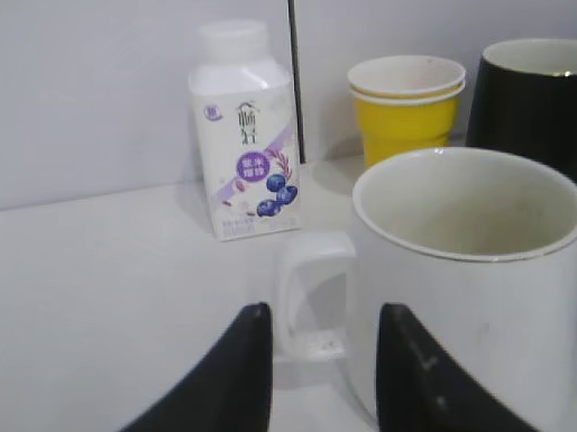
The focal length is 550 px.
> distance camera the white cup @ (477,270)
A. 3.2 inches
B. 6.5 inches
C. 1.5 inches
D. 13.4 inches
B
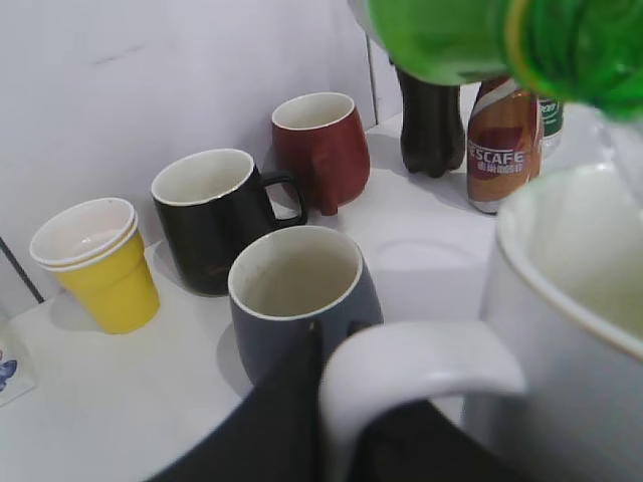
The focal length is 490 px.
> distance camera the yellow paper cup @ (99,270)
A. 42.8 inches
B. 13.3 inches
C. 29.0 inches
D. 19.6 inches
B
